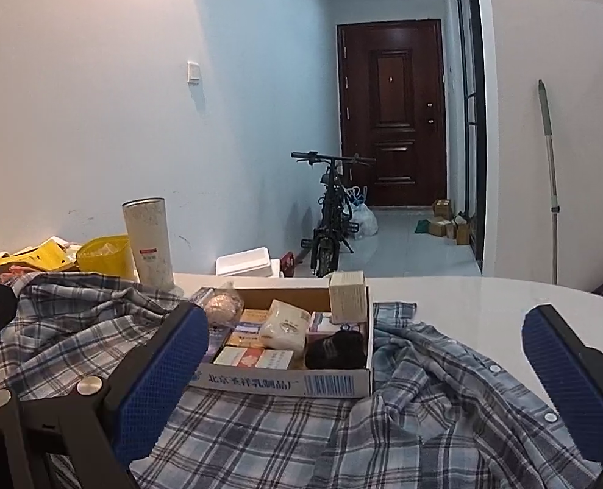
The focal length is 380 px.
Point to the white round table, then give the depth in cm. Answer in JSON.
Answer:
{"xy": [578, 309], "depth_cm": 44.1}

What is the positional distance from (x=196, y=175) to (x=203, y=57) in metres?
0.528

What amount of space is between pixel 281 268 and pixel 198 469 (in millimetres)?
1568

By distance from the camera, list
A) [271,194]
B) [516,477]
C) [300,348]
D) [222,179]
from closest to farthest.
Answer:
[516,477]
[300,348]
[222,179]
[271,194]

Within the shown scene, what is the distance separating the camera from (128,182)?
3.767 feet

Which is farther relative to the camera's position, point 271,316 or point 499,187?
point 499,187

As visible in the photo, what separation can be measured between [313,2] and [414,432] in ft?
11.545

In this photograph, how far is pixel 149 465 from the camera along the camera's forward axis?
0.280m

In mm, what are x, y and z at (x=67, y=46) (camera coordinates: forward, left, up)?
(801, 693, 517)

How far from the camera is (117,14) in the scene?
950 millimetres

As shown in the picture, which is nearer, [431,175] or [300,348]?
[300,348]

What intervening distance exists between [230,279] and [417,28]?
4012 millimetres

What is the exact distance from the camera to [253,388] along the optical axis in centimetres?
37.6

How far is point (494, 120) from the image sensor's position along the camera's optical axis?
139.9 cm

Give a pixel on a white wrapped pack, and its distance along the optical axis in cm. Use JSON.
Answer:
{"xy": [288, 321], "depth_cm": 45.5}

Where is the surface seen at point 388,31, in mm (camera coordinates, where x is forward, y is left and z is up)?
(3659, -928, 2404)

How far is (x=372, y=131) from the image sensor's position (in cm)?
406.9

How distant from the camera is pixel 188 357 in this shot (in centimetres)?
10.1

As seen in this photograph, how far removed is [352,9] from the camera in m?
3.644
